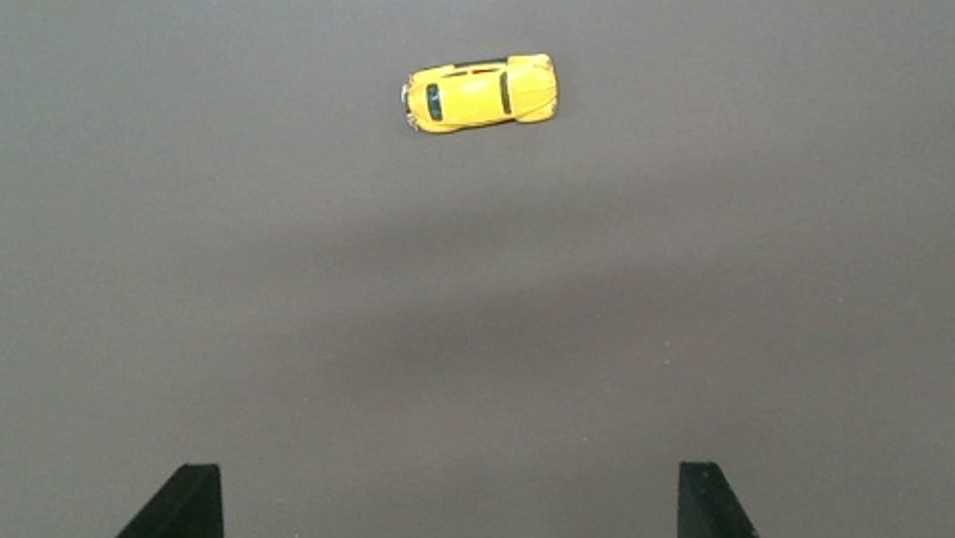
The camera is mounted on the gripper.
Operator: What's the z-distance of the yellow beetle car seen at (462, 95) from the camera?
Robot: Around 21.1 inches
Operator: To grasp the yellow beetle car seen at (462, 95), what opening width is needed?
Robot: Around 1.8 inches
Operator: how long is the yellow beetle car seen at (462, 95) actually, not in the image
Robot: Around 4.3 inches
